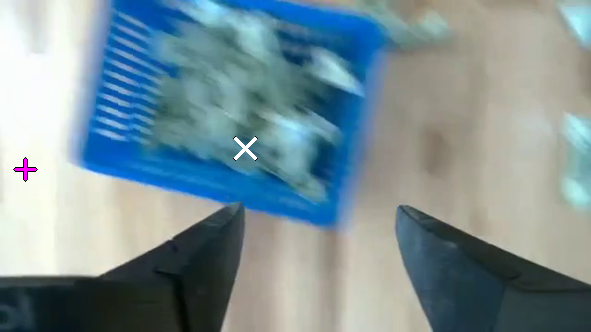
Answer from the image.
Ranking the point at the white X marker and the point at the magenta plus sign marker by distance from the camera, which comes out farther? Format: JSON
{"value": "point at the magenta plus sign marker"}

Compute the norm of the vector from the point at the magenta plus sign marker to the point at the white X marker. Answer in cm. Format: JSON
{"value_cm": 18.0}

